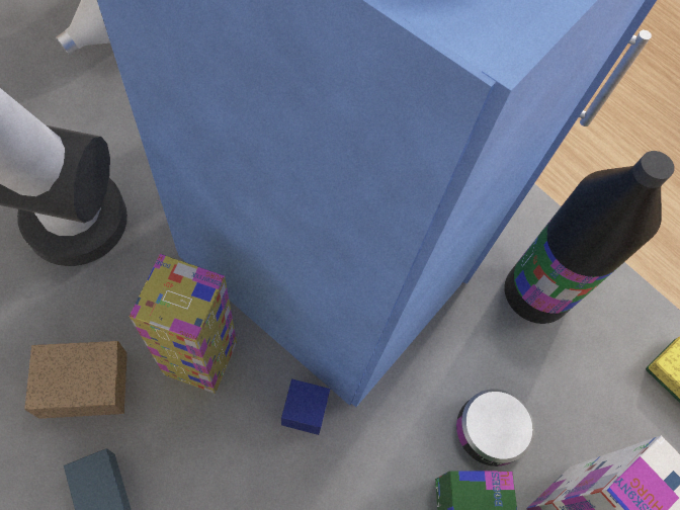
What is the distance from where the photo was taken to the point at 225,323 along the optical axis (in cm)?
72.7

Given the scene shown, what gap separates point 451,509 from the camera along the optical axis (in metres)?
0.714

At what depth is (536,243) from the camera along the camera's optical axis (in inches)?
31.33

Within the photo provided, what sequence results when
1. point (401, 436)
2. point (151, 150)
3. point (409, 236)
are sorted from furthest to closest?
point (401, 436) → point (151, 150) → point (409, 236)

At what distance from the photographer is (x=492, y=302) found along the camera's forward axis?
89.3 cm

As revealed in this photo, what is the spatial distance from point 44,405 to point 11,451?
8.1cm

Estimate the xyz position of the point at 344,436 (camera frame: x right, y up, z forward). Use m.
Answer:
(0.005, -0.216, 0.804)

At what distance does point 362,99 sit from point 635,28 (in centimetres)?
24.7

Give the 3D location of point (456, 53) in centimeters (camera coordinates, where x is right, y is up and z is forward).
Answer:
(4.9, 8.4, 28.5)

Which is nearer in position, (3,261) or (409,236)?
(409,236)

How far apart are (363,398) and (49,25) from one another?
2.436 feet

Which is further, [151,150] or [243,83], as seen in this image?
[151,150]

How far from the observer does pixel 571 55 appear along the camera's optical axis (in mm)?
348

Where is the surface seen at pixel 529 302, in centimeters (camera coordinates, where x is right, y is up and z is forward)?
(23.4, -5.8, 84.8)

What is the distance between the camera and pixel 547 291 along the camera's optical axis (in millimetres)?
806

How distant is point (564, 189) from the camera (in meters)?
1.982

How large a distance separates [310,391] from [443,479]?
0.176 meters

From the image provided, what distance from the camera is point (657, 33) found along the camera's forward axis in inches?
89.24

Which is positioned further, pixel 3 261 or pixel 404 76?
pixel 3 261

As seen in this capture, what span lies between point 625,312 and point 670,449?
1.026 ft

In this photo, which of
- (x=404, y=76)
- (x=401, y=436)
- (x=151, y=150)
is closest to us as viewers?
(x=404, y=76)

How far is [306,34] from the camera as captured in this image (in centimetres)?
34.0

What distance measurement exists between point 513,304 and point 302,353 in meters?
0.286
